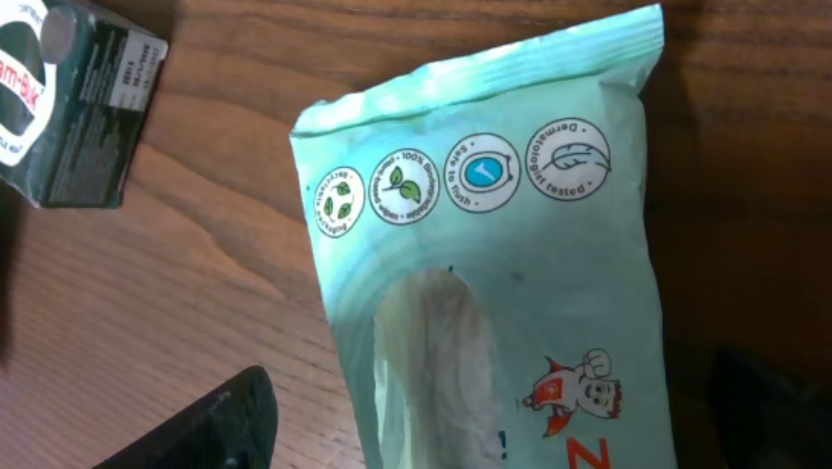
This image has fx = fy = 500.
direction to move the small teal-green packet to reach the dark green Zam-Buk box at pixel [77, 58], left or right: left
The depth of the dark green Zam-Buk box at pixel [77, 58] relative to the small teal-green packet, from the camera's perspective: farther.
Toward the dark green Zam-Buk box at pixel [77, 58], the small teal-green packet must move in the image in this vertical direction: up.
